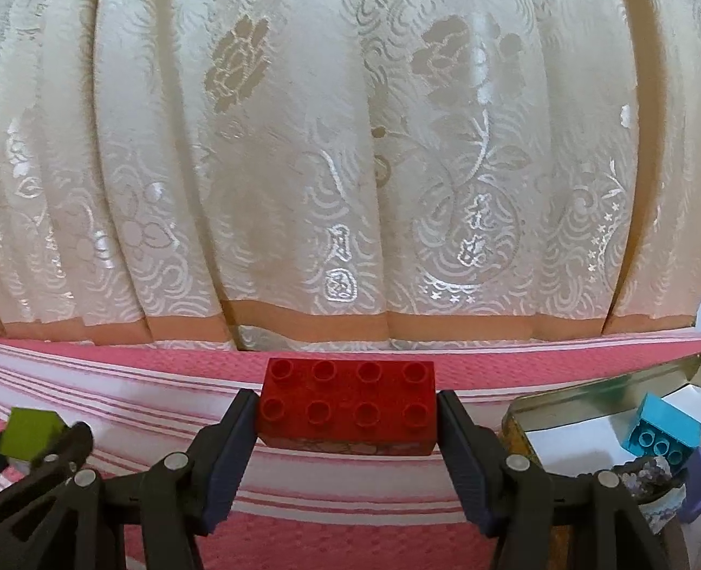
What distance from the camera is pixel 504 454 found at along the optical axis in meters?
0.072

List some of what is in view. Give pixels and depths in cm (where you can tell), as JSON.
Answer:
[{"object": "cream patterned curtain", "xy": [341, 151], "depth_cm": 23.2}, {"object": "metal tin", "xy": [611, 395], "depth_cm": 18.6}, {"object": "long red studded brick", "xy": [348, 404], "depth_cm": 10.3}, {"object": "turquoise brick", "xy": [662, 424]}]

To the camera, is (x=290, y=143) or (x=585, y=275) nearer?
(x=290, y=143)

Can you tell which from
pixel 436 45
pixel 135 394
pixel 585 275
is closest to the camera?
pixel 436 45

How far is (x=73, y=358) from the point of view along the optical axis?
0.275 meters

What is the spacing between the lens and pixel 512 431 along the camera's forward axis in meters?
0.150

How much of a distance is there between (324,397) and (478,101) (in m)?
0.244

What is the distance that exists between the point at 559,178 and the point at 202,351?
388 millimetres

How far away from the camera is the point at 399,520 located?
0.490 ft

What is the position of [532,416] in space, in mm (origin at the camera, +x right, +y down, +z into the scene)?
(116, 81, 176)

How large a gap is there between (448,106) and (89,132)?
1.008 feet

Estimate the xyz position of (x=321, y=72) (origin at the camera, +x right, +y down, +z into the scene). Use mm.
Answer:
(-20, -154, 205)

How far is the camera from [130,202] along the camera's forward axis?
0.230 m

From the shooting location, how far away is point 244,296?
0.315 meters

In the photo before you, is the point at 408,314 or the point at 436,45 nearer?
the point at 436,45

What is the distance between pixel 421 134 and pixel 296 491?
0.269 meters

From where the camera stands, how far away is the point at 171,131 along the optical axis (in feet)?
0.741

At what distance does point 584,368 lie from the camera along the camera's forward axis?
270mm
